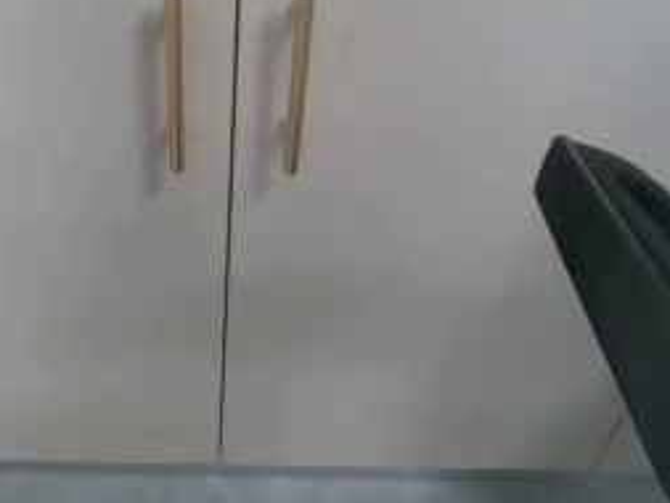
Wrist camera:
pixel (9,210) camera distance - 63 cm.
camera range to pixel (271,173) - 64 cm.
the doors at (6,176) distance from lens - 60 cm.
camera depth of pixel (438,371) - 85 cm.
